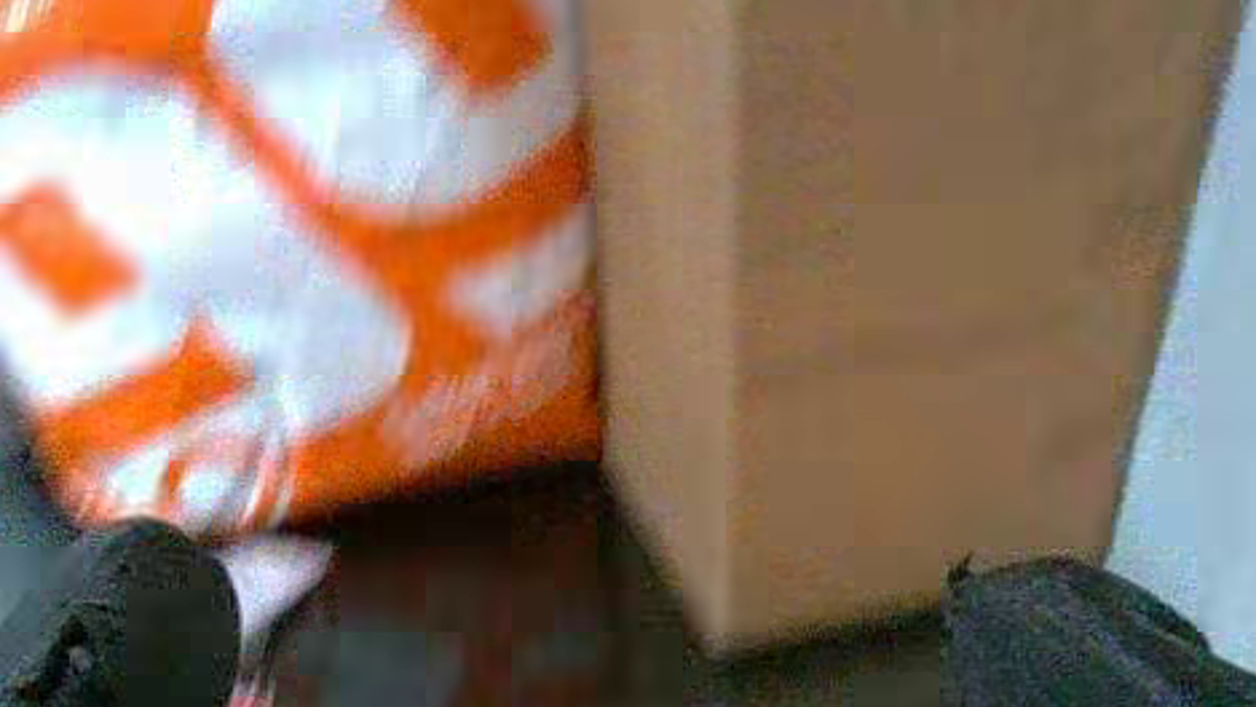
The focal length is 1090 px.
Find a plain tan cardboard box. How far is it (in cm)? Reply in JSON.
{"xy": [914, 210], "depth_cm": 34.2}
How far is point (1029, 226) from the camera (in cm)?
35.5
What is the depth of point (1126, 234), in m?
0.36
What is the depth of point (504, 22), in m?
0.43
